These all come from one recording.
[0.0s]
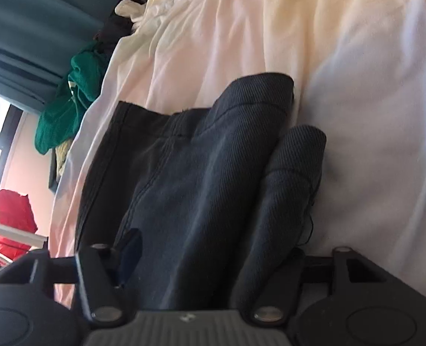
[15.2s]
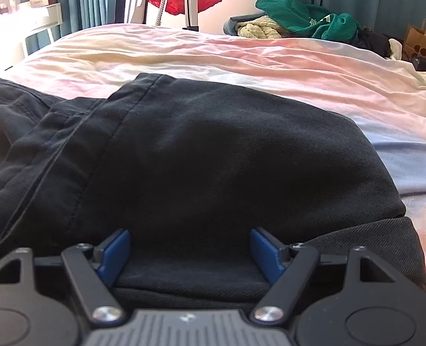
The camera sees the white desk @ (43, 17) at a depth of 134cm.
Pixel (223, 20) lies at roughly 166cm from the camera.
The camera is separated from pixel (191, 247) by 14cm.
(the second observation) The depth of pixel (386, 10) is 135cm.
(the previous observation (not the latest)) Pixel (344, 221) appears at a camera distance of 12cm.
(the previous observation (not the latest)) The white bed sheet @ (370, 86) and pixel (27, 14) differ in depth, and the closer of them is the white bed sheet @ (370, 86).
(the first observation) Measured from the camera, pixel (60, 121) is 121cm away.
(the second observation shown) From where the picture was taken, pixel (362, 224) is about 14cm away.
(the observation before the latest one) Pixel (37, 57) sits 120cm from the camera.
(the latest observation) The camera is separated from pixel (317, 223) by 14cm.
